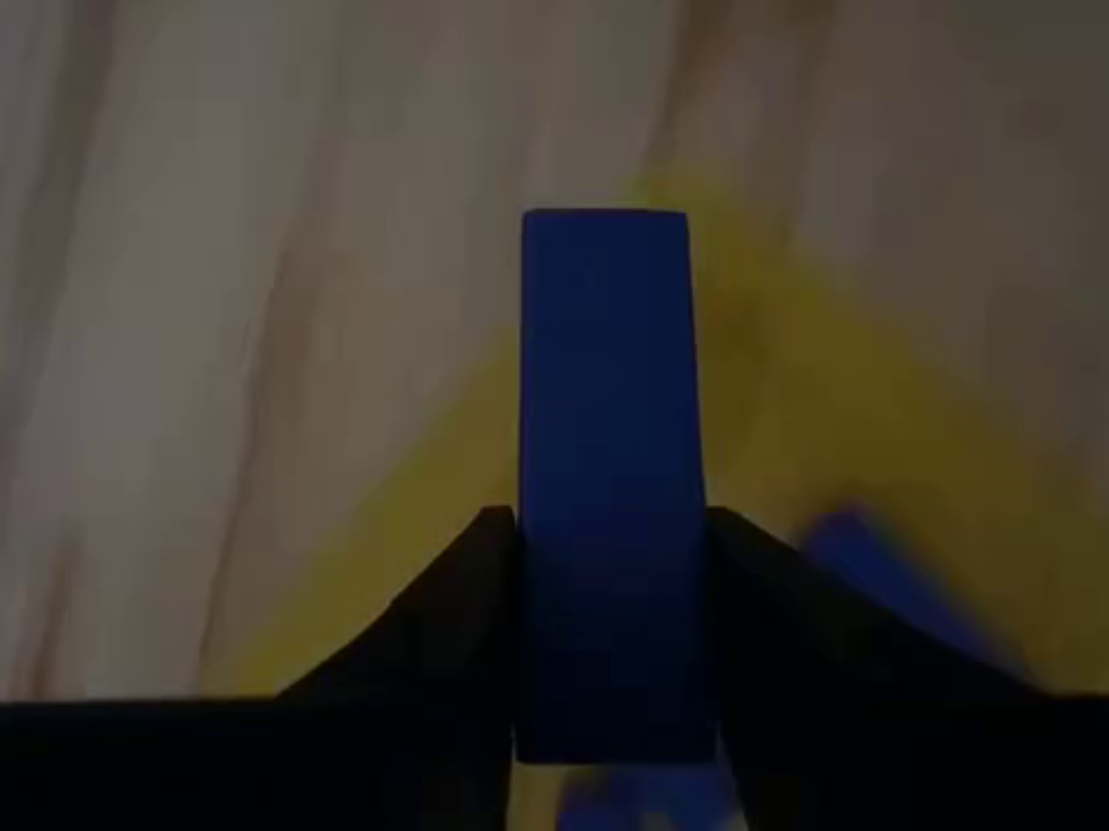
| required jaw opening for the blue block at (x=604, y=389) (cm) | 2.4 |
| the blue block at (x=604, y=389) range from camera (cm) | 10.3 |
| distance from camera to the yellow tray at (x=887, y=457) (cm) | 23.2 |
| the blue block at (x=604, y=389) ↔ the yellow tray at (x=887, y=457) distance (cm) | 16.3 |
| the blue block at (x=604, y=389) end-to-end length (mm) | 75 |
